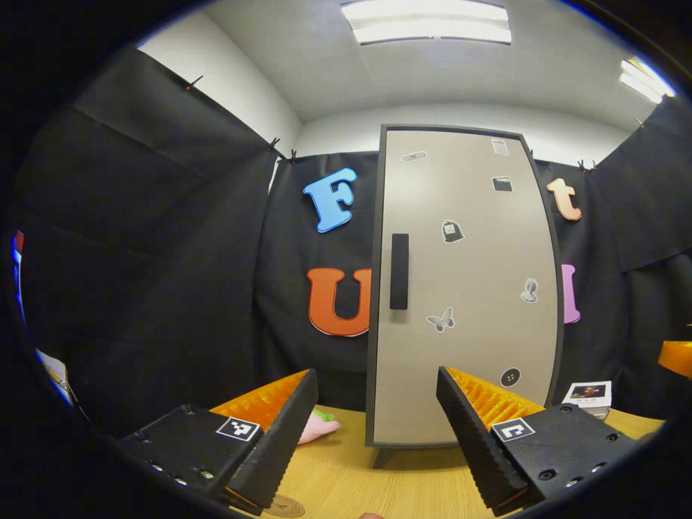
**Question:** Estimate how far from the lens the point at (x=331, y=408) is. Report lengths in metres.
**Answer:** 0.754 metres

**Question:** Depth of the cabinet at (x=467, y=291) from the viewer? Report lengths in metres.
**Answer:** 0.364 metres

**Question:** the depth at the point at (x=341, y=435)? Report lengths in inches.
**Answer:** 21.2 inches

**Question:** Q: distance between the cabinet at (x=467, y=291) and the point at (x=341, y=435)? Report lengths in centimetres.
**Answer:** 60.0 centimetres

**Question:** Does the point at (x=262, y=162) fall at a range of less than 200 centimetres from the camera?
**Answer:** Yes

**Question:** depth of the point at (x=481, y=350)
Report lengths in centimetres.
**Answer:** 33.1 centimetres

